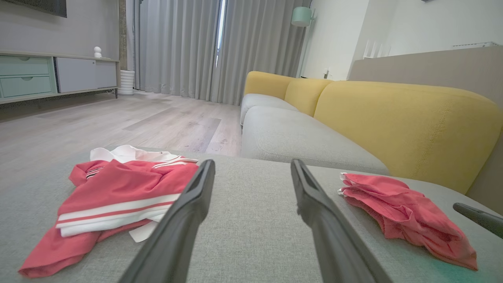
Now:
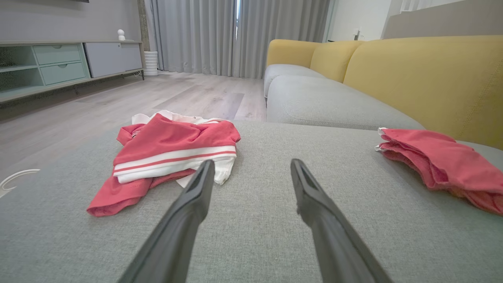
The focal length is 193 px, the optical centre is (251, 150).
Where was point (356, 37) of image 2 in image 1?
[325, 76]
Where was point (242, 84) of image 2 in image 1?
[220, 110]
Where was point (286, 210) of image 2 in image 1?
[246, 268]
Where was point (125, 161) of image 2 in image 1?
[72, 210]
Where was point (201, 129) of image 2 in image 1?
[163, 173]
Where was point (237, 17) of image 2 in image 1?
[218, 47]
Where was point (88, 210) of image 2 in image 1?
[20, 270]
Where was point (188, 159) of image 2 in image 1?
[144, 209]
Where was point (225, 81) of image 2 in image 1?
[203, 105]
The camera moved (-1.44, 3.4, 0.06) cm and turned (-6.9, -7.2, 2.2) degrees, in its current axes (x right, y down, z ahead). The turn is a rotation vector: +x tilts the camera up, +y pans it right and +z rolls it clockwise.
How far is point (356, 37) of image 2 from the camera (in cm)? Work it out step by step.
In image 1: (325, 76)
Lens distortion: small
Corrected for the turn = (325, 76) rotated by (6.9, 7.2, -2.2) degrees = (356, 39)
Shift in y = 39 − 37 = 2 px, too small to triangulate
Depth ≈ 208.6 cm
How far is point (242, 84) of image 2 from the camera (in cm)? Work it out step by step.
In image 1: (220, 110)
Lens distortion: small
Corrected for the turn = (220, 110) rotated by (6.9, 7.2, -2.2) degrees = (242, 86)
Shift in y = 86 − 84 = 2 px, too small to triangulate
Depth ≈ 293.6 cm
